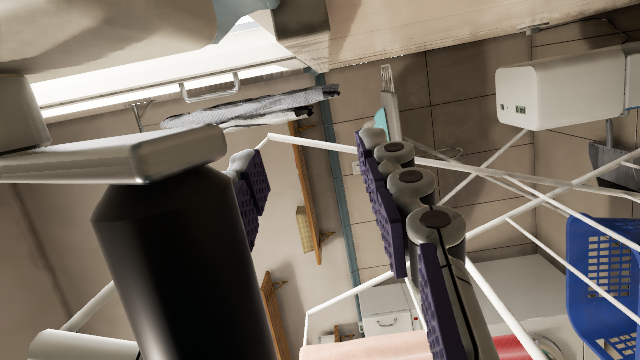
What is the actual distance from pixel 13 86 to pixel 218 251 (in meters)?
0.083

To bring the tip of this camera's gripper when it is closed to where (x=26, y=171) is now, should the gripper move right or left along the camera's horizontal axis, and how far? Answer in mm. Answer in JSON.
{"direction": "left", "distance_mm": 53}

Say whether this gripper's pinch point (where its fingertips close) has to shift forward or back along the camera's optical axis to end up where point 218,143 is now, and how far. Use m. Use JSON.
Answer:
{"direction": "back", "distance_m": 0.094}

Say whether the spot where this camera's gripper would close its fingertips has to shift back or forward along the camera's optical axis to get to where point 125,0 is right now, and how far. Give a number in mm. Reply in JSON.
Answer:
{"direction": "back", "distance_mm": 83}

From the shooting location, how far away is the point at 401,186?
0.109 meters

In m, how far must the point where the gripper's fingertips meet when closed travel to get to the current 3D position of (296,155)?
1.815

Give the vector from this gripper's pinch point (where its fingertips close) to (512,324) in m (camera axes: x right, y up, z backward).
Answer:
(0.127, -0.092, -0.078)

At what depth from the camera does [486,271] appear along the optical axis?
218.4cm

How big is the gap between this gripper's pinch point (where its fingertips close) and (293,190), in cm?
210.3

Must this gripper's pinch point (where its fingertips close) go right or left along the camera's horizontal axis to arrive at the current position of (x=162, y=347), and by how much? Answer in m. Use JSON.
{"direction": "left", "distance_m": 0.020}

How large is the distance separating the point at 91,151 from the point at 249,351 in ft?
0.132

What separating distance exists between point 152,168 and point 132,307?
23mm

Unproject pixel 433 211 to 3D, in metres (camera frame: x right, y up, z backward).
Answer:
(0.030, -0.008, -0.094)

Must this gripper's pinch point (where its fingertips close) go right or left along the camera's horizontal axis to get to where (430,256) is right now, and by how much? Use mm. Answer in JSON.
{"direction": "right", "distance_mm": 30}

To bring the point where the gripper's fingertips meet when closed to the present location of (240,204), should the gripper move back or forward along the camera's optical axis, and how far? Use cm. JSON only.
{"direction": "back", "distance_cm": 2.5}

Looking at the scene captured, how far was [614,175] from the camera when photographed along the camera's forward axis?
1.532 meters

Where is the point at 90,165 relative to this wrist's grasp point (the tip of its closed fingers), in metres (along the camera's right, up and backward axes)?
(-0.030, 0.002, 0.097)

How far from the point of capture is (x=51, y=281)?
243.8 cm

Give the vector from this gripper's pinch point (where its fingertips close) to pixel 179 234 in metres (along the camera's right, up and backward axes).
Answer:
(-0.016, -0.008, 0.099)

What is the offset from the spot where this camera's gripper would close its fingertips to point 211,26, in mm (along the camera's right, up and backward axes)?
(-31, 49, 36)
